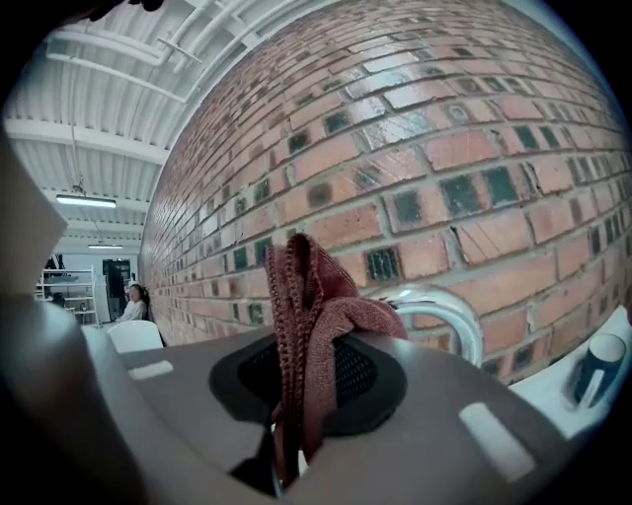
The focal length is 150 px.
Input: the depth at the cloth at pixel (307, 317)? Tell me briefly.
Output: Approximately 7.8 cm.
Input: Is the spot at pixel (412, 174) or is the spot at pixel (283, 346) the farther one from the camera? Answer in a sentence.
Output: The spot at pixel (412, 174) is the farther one.
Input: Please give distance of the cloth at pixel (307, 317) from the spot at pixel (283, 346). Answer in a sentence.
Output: That's roughly 2.0 cm.
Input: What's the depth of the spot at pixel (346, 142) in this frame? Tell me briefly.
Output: 20.0 cm.
